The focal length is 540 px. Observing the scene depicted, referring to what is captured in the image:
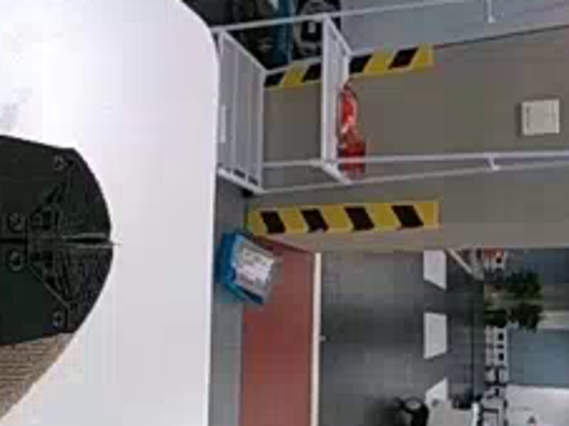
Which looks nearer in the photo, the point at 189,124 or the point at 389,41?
the point at 189,124

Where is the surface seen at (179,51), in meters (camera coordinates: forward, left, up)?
(0.504, 0.096, 0.147)

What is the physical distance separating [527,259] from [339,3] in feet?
41.92

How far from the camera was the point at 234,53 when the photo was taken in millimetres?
2150

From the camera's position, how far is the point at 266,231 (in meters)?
2.31

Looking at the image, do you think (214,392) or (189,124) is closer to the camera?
(189,124)

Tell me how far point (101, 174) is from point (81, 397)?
160 mm

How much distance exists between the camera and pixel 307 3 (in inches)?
94.68

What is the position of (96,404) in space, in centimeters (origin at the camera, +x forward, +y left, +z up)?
(38.2, 13.4, -13.7)

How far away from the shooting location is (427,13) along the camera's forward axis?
217.2 centimetres

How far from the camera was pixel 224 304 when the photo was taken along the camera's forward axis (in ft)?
6.88

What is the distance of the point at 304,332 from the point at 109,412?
8.287ft

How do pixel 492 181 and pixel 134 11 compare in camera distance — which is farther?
pixel 492 181

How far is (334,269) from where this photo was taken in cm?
339.6

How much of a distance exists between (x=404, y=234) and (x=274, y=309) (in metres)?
0.73

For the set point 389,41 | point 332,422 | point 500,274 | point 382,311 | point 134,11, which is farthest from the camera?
point 500,274

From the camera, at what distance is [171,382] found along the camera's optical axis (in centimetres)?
46.3

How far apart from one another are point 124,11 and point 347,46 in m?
1.79

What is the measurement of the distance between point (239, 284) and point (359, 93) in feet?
2.96

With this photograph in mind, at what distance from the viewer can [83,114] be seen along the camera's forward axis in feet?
1.29

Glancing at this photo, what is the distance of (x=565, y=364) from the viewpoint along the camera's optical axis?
1295.0 centimetres

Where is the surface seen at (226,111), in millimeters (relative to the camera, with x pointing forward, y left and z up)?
(2066, 215, 379)

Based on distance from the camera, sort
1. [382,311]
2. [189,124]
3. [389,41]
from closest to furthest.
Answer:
[189,124] → [389,41] → [382,311]
